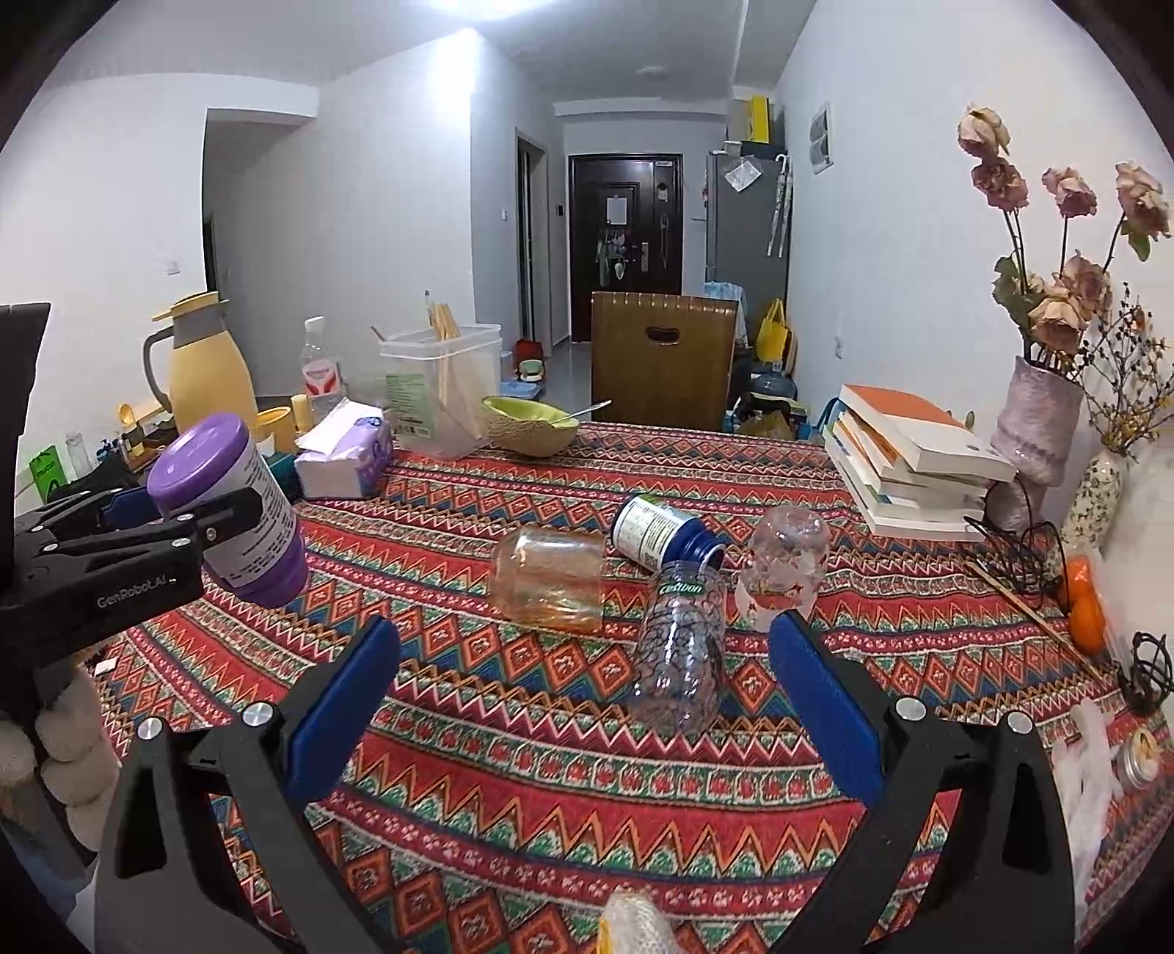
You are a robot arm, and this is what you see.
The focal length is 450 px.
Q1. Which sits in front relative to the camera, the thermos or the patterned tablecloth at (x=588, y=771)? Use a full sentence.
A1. Between the thermos and the patterned tablecloth, the lens is nearest to the patterned tablecloth.

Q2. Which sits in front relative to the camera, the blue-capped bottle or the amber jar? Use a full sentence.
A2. Between the blue-capped bottle and the amber jar, the lens is nearest to the amber jar.

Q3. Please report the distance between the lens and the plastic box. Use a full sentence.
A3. The distance between the lens and the plastic box is 579 millimetres.

